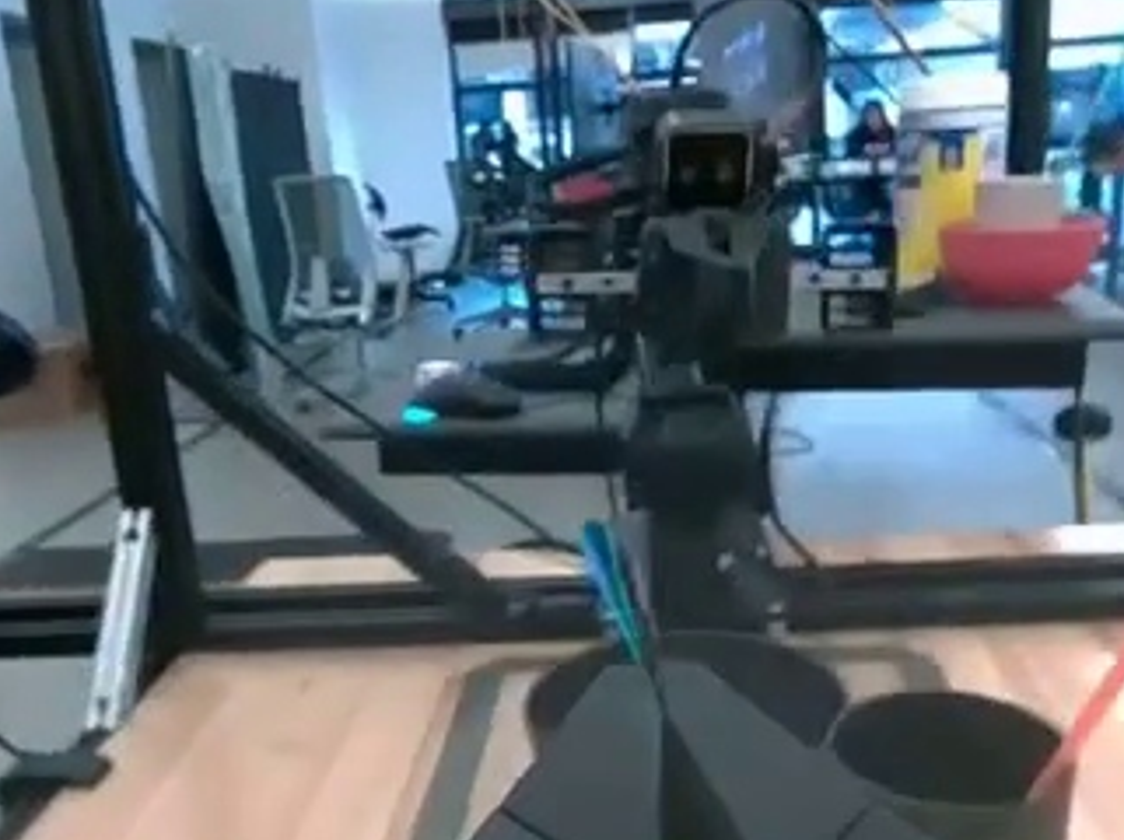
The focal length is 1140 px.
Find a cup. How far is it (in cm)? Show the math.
Location: (950, 750)
Edge pixels: (875, 697), (1065, 836)
Size in pixels = √((1065 - 875)² + (836 - 697)²) = 235 px
Physical size ≈ 7.8 cm
Distance from the camera = focal length × physical size / size in pixels = 1140 × 7.8 / 235 = 37.8 cm
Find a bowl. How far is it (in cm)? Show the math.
Location: (1013, 267)
Edge pixels: (943, 260), (1090, 260)
Size in pixels = 1090 - 943 = 147 px
Physical size ≈ 12.6 cm
Distance from the camera = focal length × physical size / size in pixels = 1140 × 12.6 / 147 = 97.7 cm
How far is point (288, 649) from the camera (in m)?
0.801
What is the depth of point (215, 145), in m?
4.987
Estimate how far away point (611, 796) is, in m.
0.077
